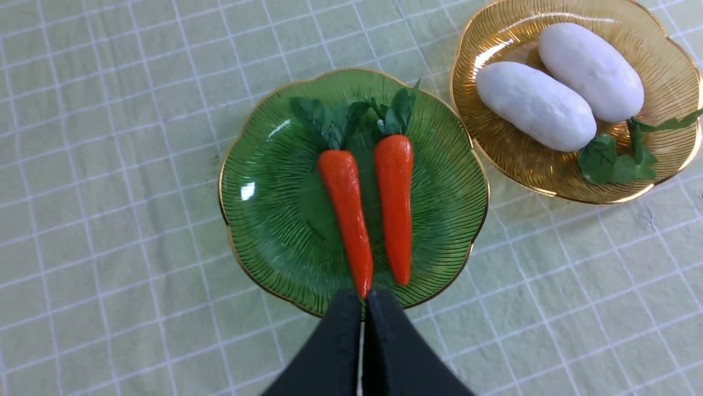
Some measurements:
* **the surface at [529, 94] vs the surface at [311, 349] farther:** surface at [529, 94]
* **3D dist the surface at [548, 364] to the surface at [110, 237] (cm):** 42.7
* **depth at the surface at [56, 198] (cm):** 49.3
* **the surface at [360, 246] distance from lens (cm):** 45.4
* **distance camera to the surface at [145, 335] (cm):** 45.5
* **the surface at [110, 237] depth estimate (cm):** 48.2
